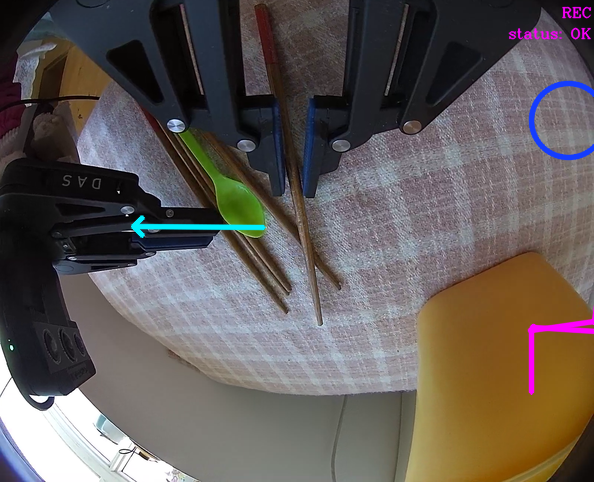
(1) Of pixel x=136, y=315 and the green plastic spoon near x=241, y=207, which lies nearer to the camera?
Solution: green plastic spoon near x=241, y=207
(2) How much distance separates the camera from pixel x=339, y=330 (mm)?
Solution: 175
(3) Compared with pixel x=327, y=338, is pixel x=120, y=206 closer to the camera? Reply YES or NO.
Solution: YES
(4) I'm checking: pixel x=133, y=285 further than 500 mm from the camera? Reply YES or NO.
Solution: NO
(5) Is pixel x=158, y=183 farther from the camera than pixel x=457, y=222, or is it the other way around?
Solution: pixel x=158, y=183
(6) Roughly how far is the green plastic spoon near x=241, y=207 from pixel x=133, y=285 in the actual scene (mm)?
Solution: 216
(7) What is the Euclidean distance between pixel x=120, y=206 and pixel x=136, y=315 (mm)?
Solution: 286
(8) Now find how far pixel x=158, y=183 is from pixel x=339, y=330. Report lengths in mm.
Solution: 189
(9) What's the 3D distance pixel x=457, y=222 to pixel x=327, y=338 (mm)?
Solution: 136
